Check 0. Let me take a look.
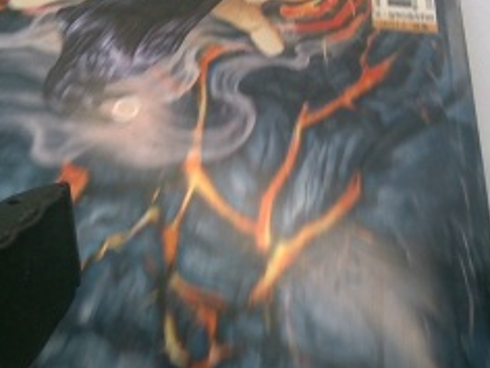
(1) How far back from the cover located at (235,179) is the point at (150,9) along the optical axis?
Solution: The point at (150,9) sits 3.6 cm further back.
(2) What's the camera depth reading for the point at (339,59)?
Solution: I'd estimate 12.9 cm.
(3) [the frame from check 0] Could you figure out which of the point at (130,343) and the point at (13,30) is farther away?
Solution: The farther one is the point at (13,30).
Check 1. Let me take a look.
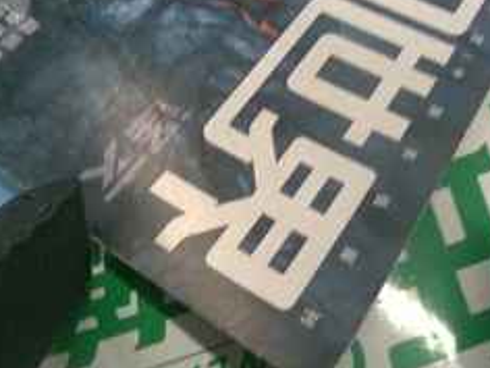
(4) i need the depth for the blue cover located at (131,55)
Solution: 11.6 cm or so.
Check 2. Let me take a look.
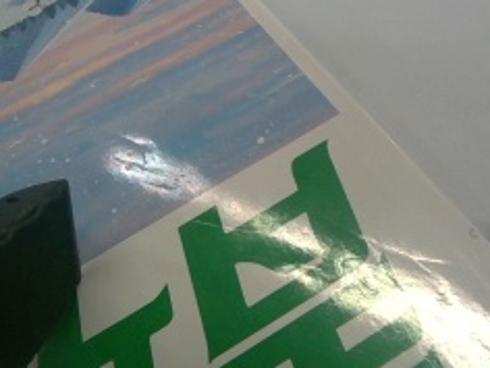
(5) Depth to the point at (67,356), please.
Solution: Around 8.9 cm.
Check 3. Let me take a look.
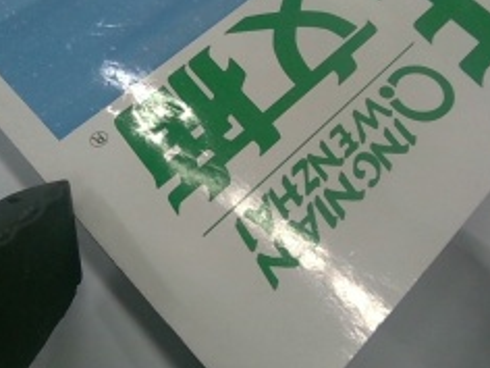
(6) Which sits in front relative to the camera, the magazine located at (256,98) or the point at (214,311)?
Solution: The nearer one is the point at (214,311).
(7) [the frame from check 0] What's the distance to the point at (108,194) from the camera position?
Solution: Around 10.3 cm.
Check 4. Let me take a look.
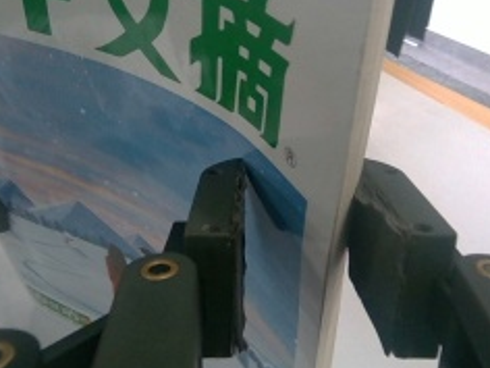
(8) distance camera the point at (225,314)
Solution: It's 7.8 cm away.
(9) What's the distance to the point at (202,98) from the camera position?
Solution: Looks like 9.8 cm.
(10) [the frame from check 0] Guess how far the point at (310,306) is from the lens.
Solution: 9.2 cm or so.
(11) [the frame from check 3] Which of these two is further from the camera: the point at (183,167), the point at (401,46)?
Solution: The more distant is the point at (401,46).
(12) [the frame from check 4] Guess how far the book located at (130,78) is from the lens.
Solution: 11.2 cm or so.
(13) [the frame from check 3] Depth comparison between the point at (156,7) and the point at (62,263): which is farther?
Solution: My answer is the point at (156,7).
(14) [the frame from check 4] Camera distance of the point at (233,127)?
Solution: 9.6 cm from the camera.
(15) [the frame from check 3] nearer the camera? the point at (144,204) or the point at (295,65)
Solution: That would be the point at (144,204).
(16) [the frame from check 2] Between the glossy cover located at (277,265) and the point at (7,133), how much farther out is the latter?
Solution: Close to 3.3 cm.
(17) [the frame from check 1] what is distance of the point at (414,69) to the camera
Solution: It's about 11.0 cm away.
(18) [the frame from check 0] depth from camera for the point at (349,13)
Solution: I'd say 14.1 cm.
